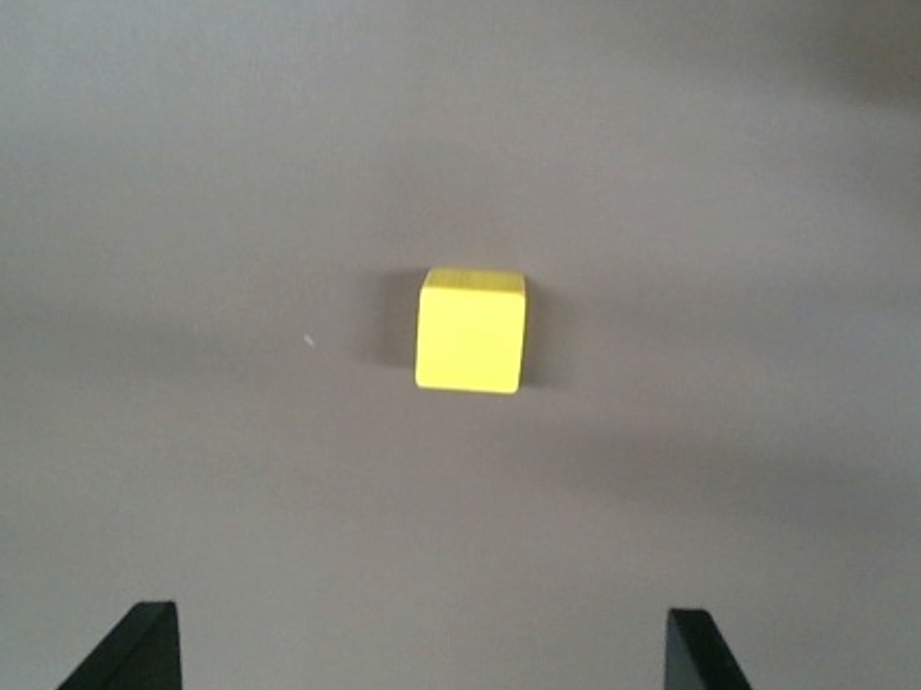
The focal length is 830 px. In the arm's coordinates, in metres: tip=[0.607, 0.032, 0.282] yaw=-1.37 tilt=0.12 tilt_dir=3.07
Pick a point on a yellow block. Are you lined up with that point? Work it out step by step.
Yellow block: pixel (472, 311)
Where the gripper would land: (472, 340)
Offset right in the image ≈ 0.000 m
Offset up in the image ≈ 0.014 m
Image right, in the arm's axes = (cos(yaw), sin(yaw)) = (cos(-1.37), sin(-1.37)) = (0.199, -0.980)
Image up, in the arm's axes = (-sin(yaw), cos(yaw)) = (0.980, 0.199)
Move = offset right × image right + offset up × image up = 0.000 × (0.199, -0.980) + 0.014 × (0.980, 0.199) = (0.014, 0.003) m
New position = tip + move = (0.607, 0.032) + (0.014, 0.003) = (0.621, 0.035) m
Length of the move = √(0.014² + 0.003²) = 0.014 m
Lined up (within 0.02 m)? 0.014 < 0.02, so yes
